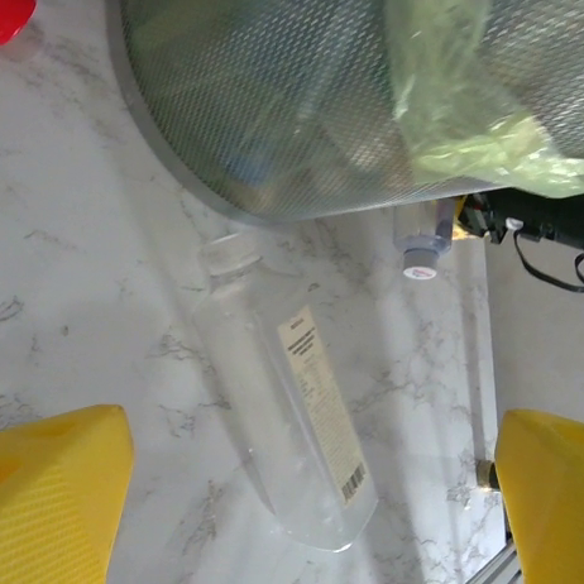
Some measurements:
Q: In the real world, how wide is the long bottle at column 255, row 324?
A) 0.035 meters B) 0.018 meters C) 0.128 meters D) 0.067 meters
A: D)
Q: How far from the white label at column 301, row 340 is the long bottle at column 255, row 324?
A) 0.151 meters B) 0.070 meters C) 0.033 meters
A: C)
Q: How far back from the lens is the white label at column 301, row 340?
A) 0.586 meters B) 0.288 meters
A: B)
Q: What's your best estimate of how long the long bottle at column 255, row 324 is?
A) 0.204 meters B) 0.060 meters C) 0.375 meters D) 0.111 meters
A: A)
